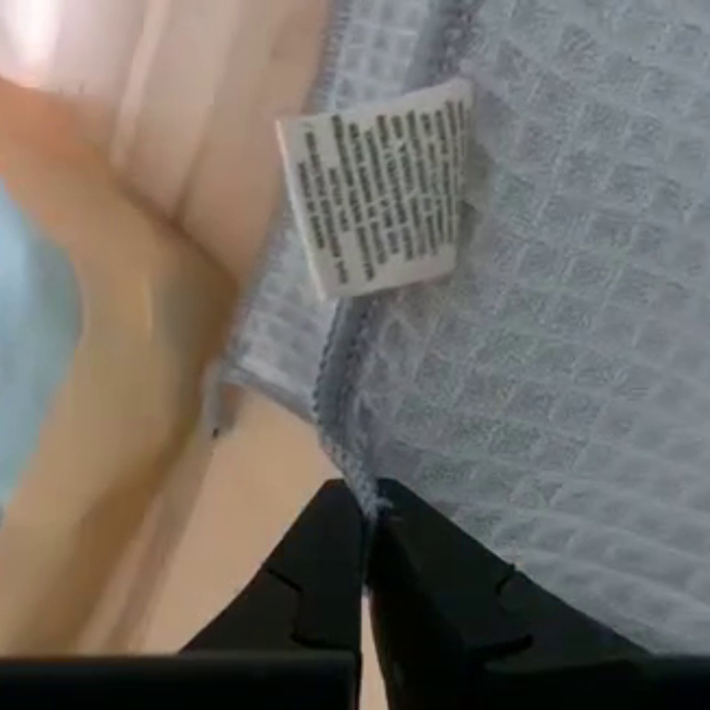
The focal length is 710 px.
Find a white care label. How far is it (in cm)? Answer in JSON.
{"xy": [375, 184], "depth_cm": 12.6}
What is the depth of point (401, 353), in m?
0.133
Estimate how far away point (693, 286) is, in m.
0.134
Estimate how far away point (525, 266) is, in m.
0.131
